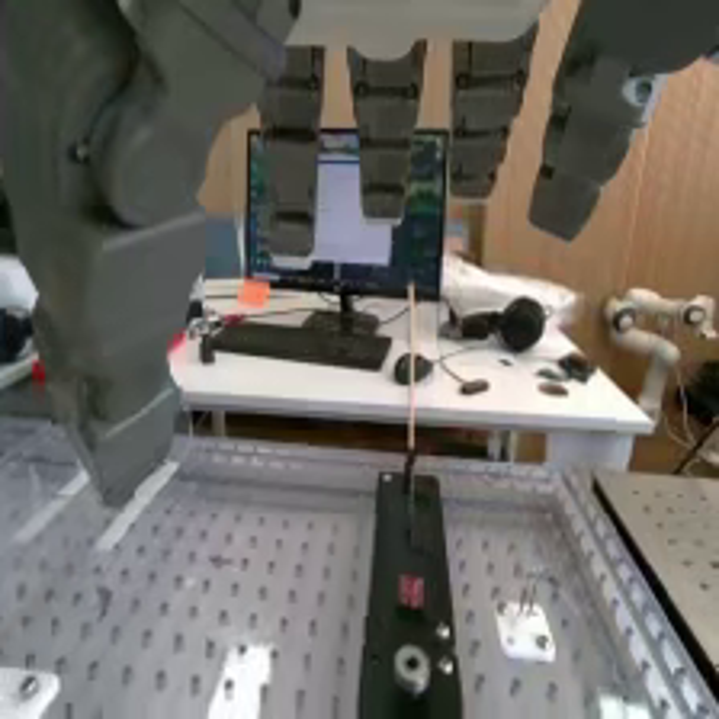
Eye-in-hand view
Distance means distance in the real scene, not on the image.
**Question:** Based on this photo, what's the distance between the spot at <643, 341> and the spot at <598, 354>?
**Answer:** Best guess: 0.26m.

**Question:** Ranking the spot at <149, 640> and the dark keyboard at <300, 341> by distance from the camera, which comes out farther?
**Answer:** The dark keyboard at <300, 341> sits farther back.

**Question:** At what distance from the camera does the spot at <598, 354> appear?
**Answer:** Roughly 2.69m.

